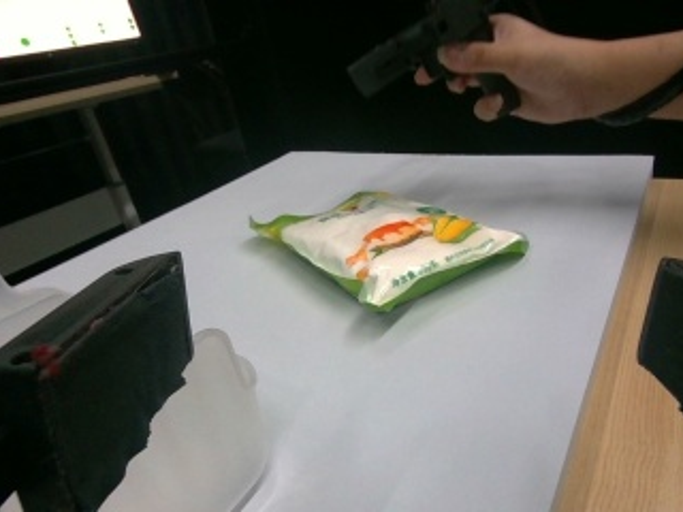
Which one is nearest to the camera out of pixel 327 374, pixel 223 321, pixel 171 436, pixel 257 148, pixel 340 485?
pixel 171 436

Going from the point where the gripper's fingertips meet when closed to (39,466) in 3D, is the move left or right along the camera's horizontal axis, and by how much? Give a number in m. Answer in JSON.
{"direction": "left", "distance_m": 0.054}

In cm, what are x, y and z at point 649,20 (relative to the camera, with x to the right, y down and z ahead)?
(57.9, -44.3, 82.6)

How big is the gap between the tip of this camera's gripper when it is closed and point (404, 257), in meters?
0.203

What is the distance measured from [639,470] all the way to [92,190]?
2003 mm

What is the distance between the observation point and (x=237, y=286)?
38.5cm

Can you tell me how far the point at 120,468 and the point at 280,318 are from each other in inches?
10.22

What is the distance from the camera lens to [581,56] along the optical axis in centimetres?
33.8

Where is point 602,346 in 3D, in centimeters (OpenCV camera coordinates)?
(15.1, 5.2, 25.6)

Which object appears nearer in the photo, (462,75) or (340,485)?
(340,485)

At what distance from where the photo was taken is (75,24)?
4.983 ft

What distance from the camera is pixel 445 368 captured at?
25.4 centimetres

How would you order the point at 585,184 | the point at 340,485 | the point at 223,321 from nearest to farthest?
the point at 340,485 < the point at 223,321 < the point at 585,184

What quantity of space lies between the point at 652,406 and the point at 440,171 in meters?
0.370

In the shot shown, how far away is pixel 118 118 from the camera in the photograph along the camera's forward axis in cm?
207.1

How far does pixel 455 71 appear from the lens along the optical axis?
1.206 ft

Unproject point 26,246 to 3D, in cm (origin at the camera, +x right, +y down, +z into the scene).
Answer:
(-104.7, -3.2, 160.7)

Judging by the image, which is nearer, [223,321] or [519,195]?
[223,321]

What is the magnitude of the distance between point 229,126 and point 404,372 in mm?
2039

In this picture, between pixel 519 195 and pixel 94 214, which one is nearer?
pixel 519 195

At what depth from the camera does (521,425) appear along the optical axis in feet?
0.690

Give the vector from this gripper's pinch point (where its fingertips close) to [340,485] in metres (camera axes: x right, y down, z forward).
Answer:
(-0.017, 0.093, 0.090)

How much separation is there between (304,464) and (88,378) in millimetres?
173

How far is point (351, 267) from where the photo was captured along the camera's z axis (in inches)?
12.68

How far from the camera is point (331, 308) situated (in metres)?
0.331

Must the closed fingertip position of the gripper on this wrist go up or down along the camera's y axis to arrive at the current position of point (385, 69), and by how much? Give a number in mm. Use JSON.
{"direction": "up", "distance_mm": 149}

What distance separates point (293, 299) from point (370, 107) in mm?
987
